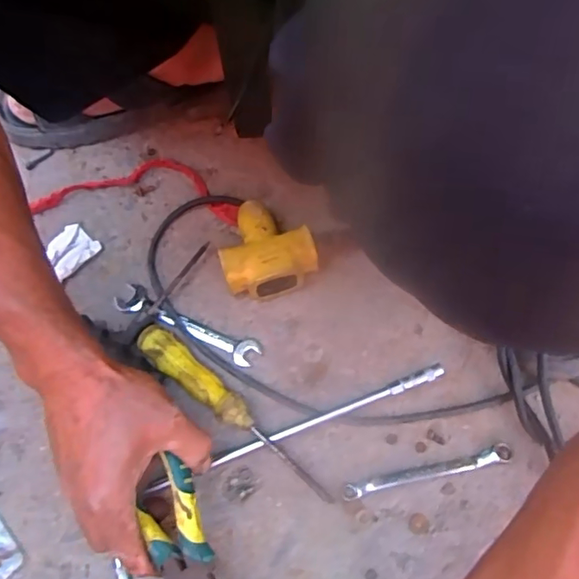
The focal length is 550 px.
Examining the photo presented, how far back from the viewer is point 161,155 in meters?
0.56

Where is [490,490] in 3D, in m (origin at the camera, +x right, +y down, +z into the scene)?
(0.158, 0.158, 0.429)

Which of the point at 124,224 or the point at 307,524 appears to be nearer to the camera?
the point at 307,524

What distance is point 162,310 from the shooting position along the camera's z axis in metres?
0.49

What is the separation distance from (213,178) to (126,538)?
0.34 m

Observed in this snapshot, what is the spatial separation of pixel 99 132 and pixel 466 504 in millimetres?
493

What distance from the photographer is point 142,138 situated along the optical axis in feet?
1.88

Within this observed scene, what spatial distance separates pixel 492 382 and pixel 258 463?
208 millimetres

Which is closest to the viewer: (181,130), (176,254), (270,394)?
(270,394)

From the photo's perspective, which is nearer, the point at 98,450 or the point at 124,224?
the point at 98,450

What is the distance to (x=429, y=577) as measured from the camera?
0.41 m

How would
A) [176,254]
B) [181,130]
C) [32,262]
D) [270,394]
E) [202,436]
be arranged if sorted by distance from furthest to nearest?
1. [181,130]
2. [176,254]
3. [270,394]
4. [202,436]
5. [32,262]

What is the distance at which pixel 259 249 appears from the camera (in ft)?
1.55

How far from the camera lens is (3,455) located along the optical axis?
45.4 cm

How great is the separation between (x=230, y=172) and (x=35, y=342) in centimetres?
28.0

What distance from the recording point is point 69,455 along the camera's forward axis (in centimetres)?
35.7

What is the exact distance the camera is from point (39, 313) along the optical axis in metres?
0.34

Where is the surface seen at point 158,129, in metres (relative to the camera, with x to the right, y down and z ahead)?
(-0.138, -0.169, 0.575)

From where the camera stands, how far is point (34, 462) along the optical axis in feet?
1.47

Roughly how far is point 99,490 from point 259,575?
0.14 m

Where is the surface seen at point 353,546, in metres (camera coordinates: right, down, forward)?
(0.048, 0.196, 0.416)

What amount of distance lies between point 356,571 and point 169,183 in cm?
38.8

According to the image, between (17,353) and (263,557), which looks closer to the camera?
(17,353)
